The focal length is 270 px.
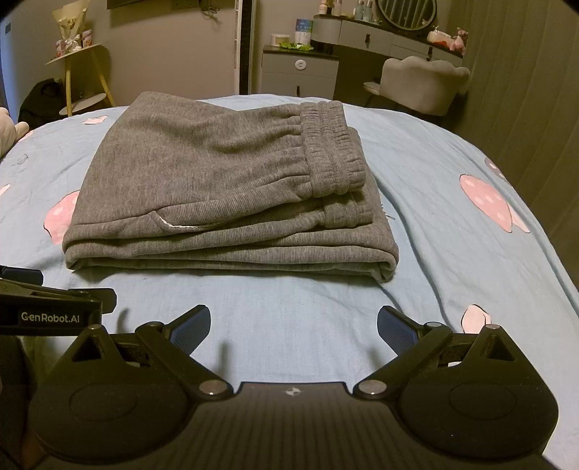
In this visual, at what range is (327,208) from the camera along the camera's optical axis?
0.775 feet

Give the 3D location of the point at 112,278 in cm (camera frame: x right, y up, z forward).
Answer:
(-16.9, -3.1, 20.7)

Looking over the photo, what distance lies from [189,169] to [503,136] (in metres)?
1.376

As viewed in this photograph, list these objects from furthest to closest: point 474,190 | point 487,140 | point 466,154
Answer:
point 487,140
point 466,154
point 474,190

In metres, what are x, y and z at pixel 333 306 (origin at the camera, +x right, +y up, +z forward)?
(0.032, -0.051, 0.216)

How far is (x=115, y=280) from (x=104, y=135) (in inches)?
14.49

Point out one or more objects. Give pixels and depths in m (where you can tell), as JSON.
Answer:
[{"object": "grey chair", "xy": [423, 83], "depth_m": 1.022}, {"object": "yellow side table", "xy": [68, 84]}, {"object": "curtain", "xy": [524, 90]}, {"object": "grey nightstand", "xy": [300, 72], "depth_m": 1.212}, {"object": "dressing table", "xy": [380, 32], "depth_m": 1.036}]

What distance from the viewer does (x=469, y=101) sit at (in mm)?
1127

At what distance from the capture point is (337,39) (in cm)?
109.0

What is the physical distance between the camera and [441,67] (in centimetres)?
91.3

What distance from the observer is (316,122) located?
0.268 m

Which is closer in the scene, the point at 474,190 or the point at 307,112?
the point at 307,112

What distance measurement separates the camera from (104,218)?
0.616ft

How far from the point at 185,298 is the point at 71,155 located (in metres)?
0.402

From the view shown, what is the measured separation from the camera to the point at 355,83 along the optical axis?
132.3 cm

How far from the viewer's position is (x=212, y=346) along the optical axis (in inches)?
7.14

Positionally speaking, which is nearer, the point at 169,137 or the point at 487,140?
the point at 169,137

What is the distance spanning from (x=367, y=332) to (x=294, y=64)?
140.6cm
